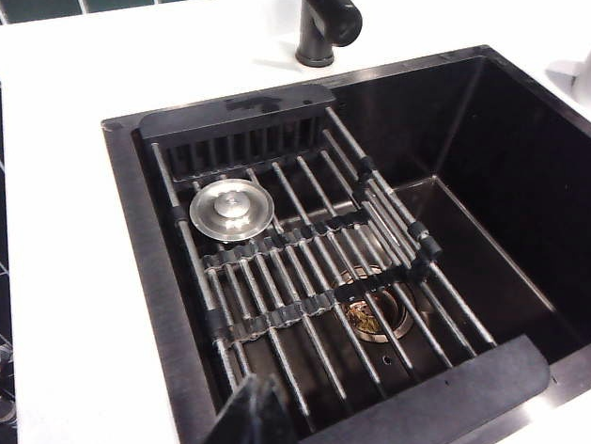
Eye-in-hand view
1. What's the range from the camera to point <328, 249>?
44.4 centimeters.
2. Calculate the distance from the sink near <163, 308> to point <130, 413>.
7.0 centimeters.
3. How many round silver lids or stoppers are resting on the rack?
There is one round silver piece resting on the rack.
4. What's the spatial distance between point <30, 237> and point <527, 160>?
54.5 centimeters.
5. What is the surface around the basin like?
It is a plain white countertop.
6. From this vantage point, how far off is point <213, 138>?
45.1 centimeters.
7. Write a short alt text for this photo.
Black sink with a metal drying rack
